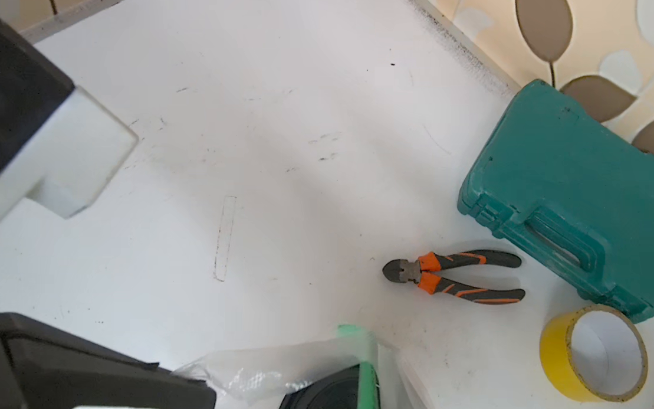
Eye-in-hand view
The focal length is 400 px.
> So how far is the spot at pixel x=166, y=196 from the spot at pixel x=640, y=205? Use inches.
about 21.0 inches
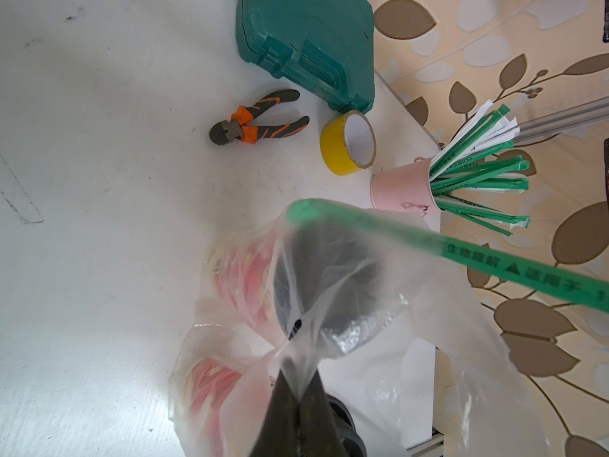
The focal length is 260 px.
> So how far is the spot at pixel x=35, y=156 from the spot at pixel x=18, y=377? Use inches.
about 6.4 inches
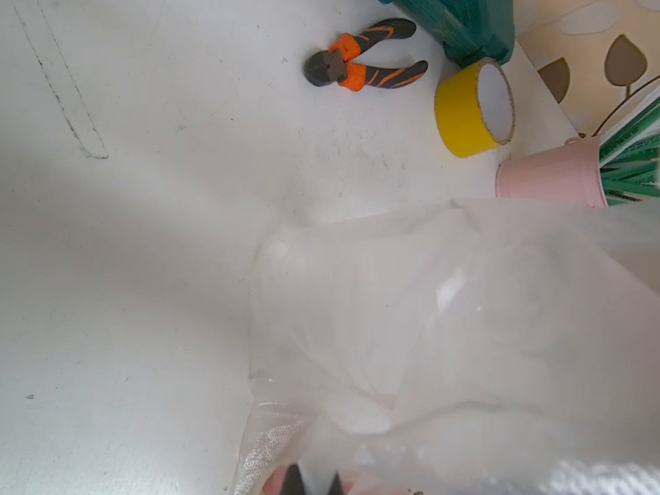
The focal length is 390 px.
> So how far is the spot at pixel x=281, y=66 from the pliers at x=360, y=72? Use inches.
about 3.0 inches
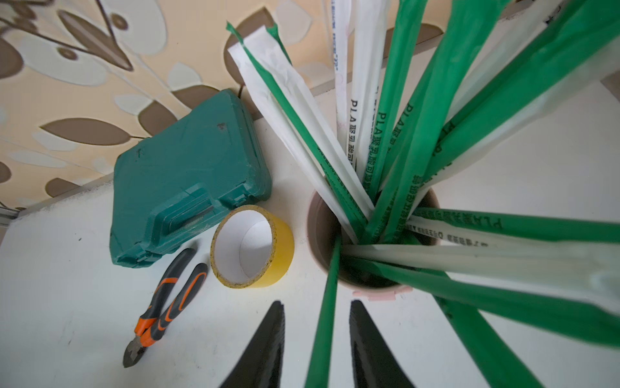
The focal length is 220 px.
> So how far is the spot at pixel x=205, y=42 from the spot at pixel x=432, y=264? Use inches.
about 14.2 inches
